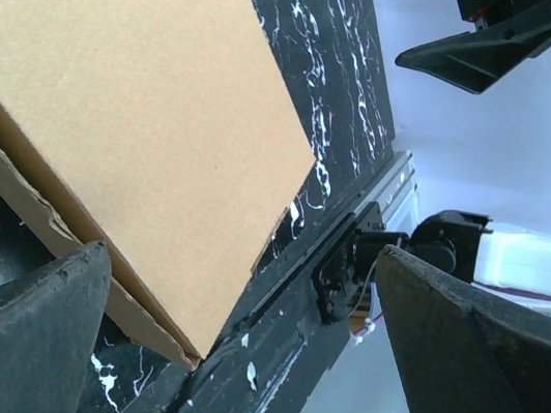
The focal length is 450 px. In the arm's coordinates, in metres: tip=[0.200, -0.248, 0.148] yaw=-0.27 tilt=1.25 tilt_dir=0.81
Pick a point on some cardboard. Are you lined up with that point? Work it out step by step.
Cardboard: at (81, 59)
Spot straight below the gripper: (27, 250)
Gap right in the image ≈ -0.017 m, ignoring height (the point only appears right of the landing spot because of the viewpoint)
Gap up in the image ≈ 0.078 m
Image right, in the arm's axes = (cos(yaw), sin(yaw)) = (cos(-0.27), sin(-0.27)) = (0.964, -0.267)
Image up, in the arm's axes = (-sin(yaw), cos(yaw)) = (0.267, 0.964)
Move = gap right × image right + gap up × image up = -0.017 × (0.964, -0.267) + 0.078 × (0.267, 0.964) = (0.004, 0.080) m
Target = tip + move = (0.200, -0.248) + (0.004, 0.080) = (0.204, -0.168) m
Distance to move = √(0.004² + 0.080²) = 0.080 m
Lined up (within 0.02 m)? 0.080 ≥ 0.02, so no
